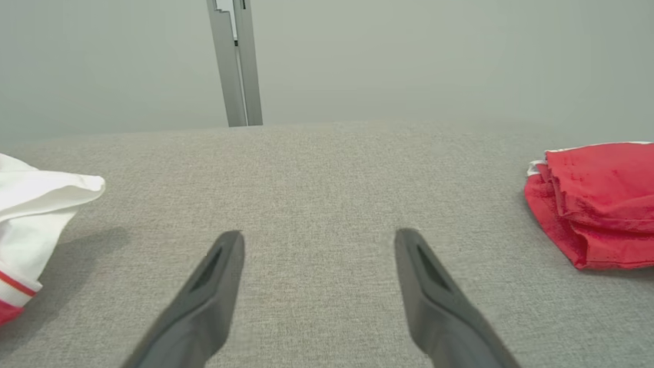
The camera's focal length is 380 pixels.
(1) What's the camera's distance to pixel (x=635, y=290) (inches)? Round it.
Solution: roughly 10 in
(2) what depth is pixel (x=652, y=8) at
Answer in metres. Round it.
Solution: roughly 0.69 m
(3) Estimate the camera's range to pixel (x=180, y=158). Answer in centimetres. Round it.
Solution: roughly 37 cm
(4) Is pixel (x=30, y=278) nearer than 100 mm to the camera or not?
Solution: no
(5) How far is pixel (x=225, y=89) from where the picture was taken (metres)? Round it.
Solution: roughly 0.70 m
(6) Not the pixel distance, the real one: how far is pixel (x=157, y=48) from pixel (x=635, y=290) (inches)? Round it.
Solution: roughly 28 in
